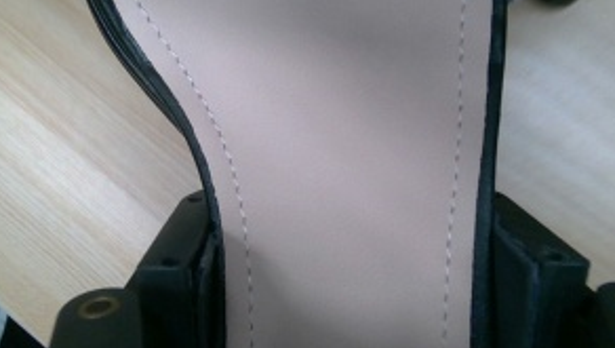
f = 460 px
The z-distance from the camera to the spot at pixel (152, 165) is 213 millimeters.
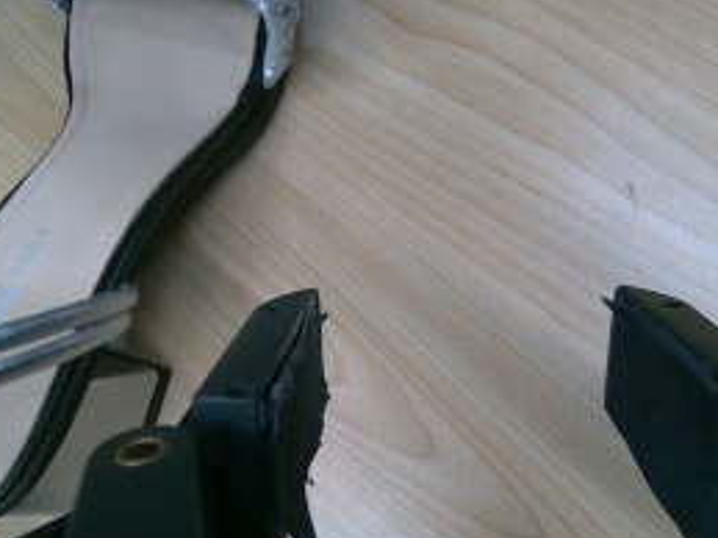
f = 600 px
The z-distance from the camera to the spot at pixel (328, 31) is 222 millimeters.
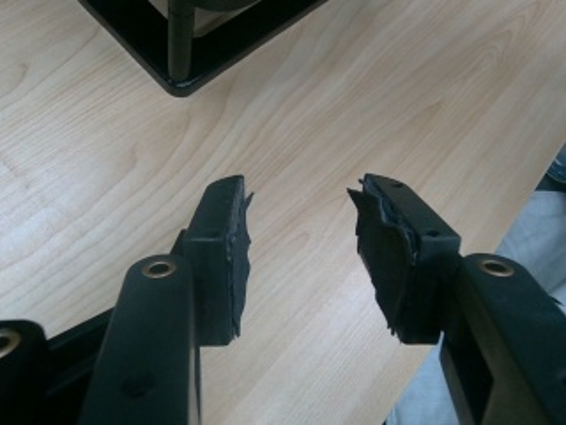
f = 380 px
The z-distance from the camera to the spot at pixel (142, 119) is 278 millimeters.
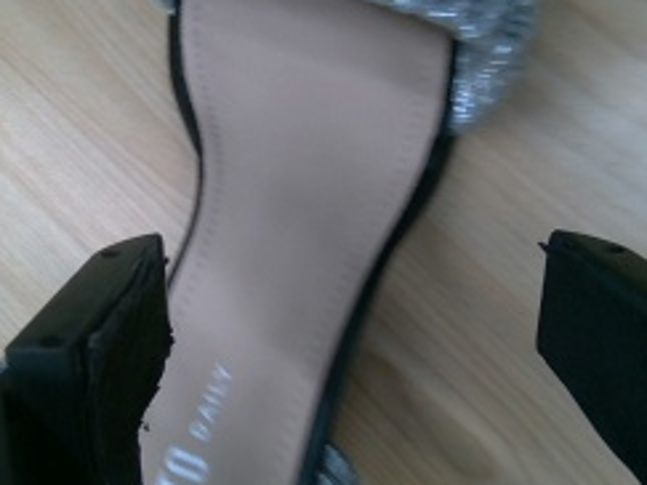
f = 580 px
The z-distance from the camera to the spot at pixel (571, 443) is 156 millimeters.
